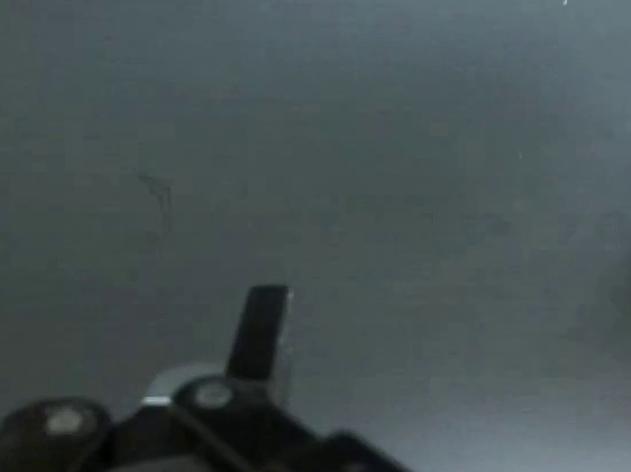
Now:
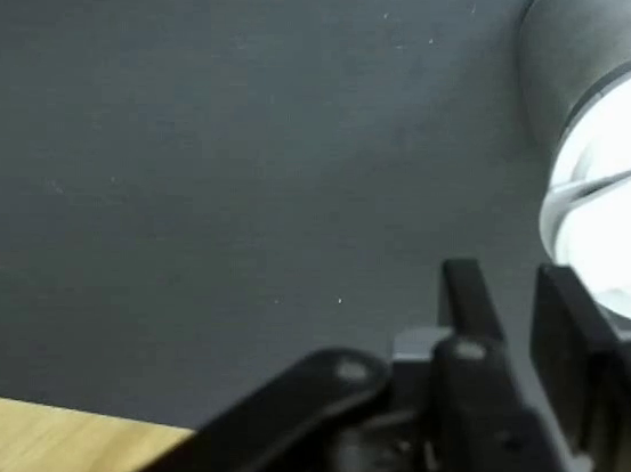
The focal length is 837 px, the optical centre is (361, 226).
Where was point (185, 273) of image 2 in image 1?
hidden
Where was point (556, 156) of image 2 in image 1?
out of view
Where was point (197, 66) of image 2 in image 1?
[360, 307]
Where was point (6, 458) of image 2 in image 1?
out of view
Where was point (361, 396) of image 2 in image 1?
on the gripper
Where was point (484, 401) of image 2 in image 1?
on the gripper
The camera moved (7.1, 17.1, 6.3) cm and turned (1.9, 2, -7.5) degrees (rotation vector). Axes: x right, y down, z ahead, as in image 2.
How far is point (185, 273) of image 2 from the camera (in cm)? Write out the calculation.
Match in image 1: hidden, so can't triangulate
Depth ≈ 57.6 cm
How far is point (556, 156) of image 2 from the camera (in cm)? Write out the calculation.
Match in image 1: out of view, so can't triangulate
Depth ≈ 25.9 cm
